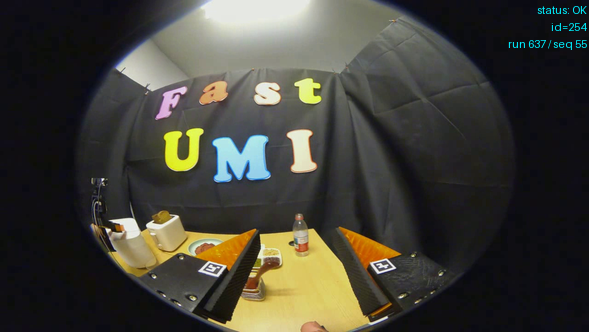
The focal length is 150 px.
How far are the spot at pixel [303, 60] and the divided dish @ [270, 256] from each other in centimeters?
198.2
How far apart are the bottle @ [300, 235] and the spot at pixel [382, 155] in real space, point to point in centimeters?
61.1
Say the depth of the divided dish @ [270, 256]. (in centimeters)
50.7
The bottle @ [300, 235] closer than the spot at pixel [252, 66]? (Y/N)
Y
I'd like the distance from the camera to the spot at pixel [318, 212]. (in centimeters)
92.4
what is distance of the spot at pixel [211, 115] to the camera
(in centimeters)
81.3
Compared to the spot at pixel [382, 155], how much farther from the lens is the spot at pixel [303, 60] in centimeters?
56.9
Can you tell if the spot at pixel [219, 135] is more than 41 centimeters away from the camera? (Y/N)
Y
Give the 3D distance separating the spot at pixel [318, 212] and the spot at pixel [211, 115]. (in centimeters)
102.0
